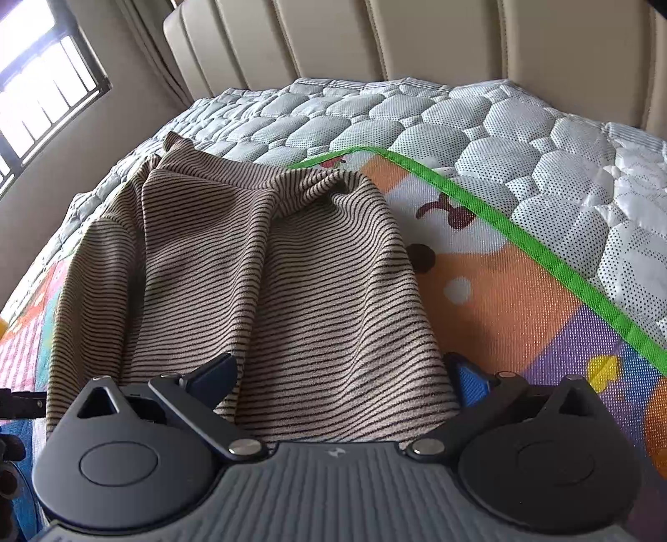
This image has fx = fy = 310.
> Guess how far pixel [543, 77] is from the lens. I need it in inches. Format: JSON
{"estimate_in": 9.6}
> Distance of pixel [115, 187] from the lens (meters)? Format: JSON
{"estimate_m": 0.552}
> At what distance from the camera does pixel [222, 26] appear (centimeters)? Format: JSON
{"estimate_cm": 48.7}
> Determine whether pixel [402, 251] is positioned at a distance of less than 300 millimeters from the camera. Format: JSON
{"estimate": true}
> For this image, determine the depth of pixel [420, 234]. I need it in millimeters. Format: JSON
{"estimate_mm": 188}
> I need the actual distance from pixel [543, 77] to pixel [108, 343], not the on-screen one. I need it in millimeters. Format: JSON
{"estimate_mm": 512}
